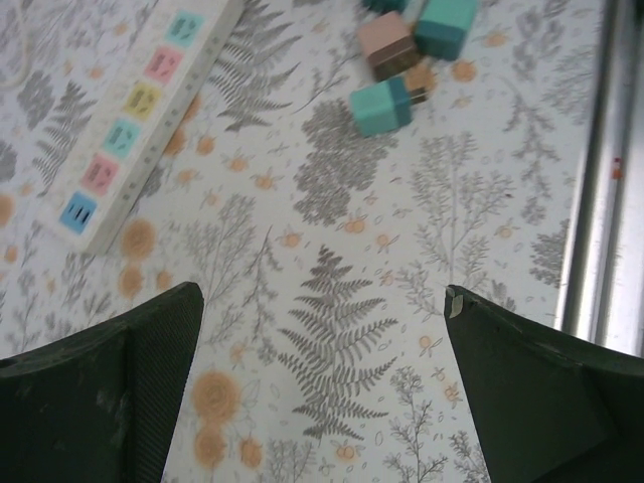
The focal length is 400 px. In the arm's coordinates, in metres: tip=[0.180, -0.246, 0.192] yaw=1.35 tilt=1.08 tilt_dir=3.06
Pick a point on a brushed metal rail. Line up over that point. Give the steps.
Brushed metal rail: pixel (604, 151)
Where the gripper would land: (382, 307)
Gap right in the image ≈ 0.175 m
Gap up in the image ≈ 0.119 m
Image right, in the arm's axes = (cos(yaw), sin(yaw)) = (cos(1.35), sin(1.35)) = (0.219, 0.976)
Image up, in the arm's axes = (-sin(yaw), cos(yaw)) = (-0.976, 0.219)
Move = gap right * image right + gap up * image up = 0.175 * (0.219, 0.976) + 0.119 * (-0.976, 0.219) = (-0.078, 0.197) m
Target = tip + move = (0.180, -0.246) + (-0.078, 0.197) = (0.102, -0.049) m
Distance to move = sqrt((-0.078)^2 + 0.197^2) = 0.212 m
Lined up to begin with (within 0.02 m)? 0.212 >= 0.02, so no
